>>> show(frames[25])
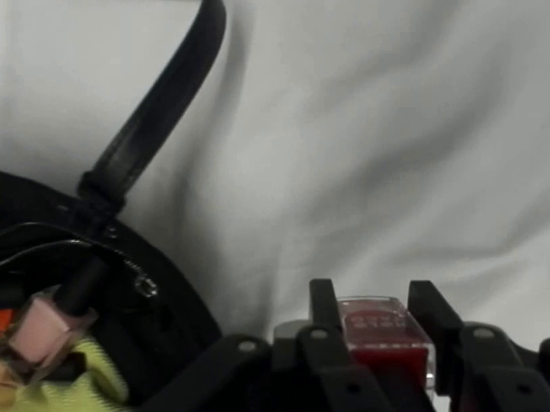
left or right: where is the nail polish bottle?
Left
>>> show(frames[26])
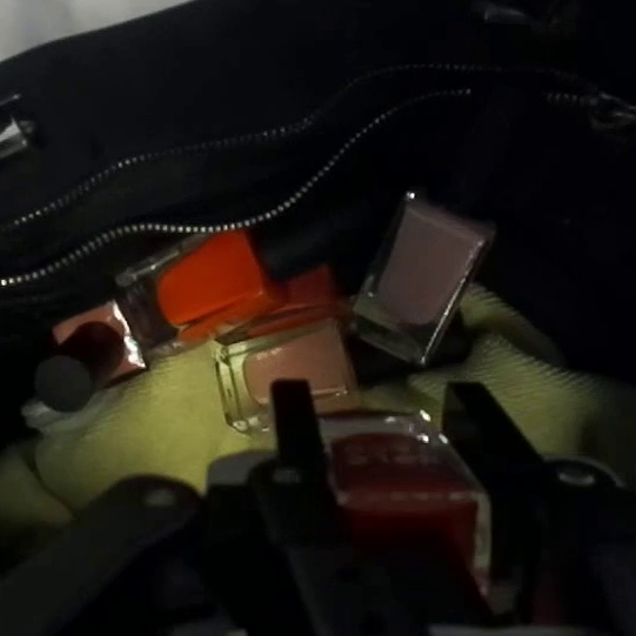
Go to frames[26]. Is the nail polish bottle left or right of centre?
Right
